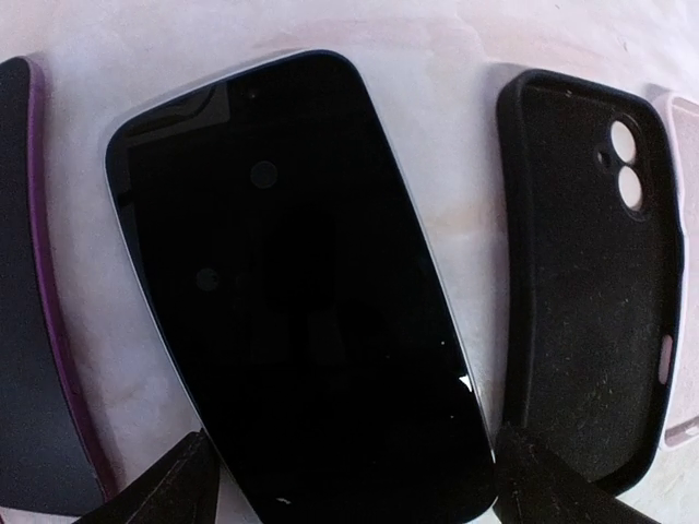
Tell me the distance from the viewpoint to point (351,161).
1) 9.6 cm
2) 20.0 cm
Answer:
1
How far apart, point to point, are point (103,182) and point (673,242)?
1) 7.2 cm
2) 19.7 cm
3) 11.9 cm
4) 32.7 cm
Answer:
2
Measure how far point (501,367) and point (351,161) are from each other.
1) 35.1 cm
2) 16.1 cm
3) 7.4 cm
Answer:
3
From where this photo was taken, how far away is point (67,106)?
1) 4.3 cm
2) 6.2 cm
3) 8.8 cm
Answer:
3
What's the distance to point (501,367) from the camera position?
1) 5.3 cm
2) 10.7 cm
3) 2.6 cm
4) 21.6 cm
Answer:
2
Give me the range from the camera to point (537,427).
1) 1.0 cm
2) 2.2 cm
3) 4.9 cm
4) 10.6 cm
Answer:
4
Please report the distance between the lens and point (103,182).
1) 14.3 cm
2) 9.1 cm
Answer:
2
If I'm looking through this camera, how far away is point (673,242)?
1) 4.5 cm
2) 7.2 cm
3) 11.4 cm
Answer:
3
